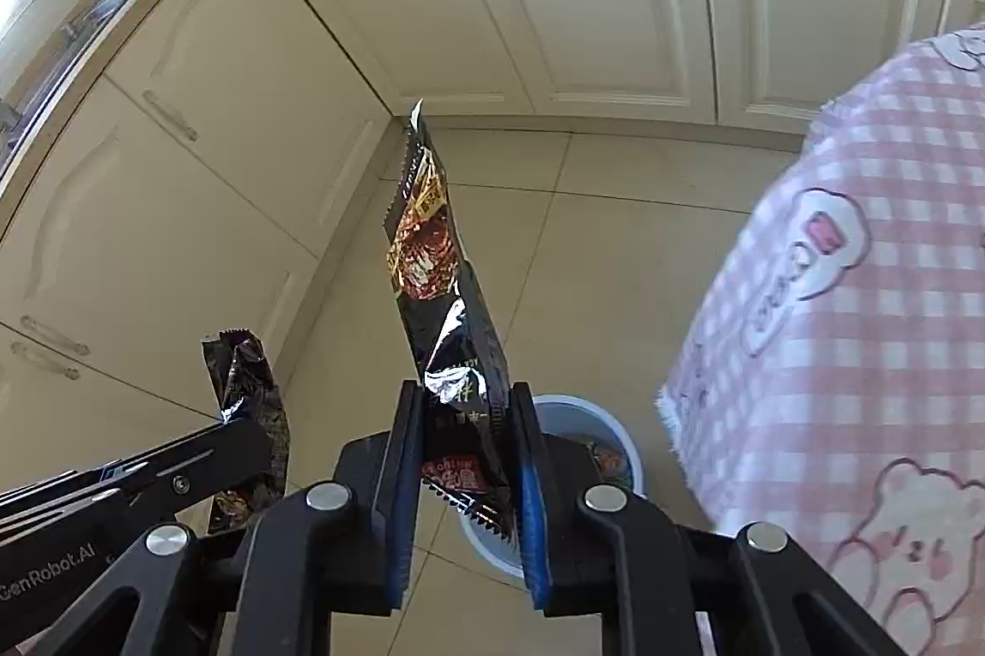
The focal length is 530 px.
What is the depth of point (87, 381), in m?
0.71
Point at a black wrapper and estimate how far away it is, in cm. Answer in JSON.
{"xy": [455, 344], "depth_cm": 12.5}
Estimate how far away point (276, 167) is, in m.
1.05
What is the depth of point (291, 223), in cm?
110.8
